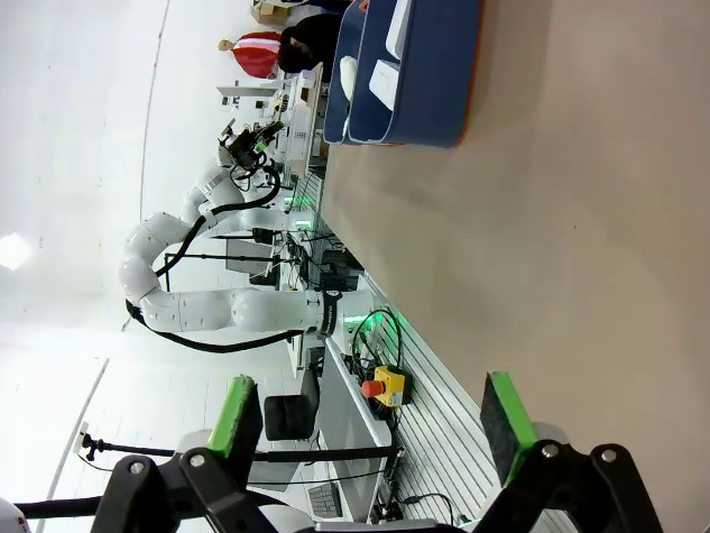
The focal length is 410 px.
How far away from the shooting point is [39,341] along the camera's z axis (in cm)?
332.2

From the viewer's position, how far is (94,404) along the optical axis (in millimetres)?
2847

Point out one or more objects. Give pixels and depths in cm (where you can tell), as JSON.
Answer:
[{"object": "basket", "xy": [434, 88], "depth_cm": 43.1}, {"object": "clock", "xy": [397, 24]}]

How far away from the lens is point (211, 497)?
8.0cm

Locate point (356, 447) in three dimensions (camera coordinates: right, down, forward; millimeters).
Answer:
(3, 521, 1094)

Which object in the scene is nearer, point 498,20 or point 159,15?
point 498,20

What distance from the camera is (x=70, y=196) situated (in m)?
3.91

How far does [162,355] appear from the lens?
12.273 ft

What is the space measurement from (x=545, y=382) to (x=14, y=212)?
5.49 meters

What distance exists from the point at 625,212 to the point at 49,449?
352.9 cm

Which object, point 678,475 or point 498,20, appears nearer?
point 678,475

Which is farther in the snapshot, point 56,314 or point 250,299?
point 56,314

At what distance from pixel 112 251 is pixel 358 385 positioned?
418.6 cm

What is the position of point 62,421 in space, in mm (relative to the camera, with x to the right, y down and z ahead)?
(-2413, 1261, 2549)

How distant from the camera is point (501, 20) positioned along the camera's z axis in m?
0.38

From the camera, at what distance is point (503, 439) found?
0.11 meters

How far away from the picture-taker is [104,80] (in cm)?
377.4

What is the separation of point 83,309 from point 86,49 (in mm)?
3106
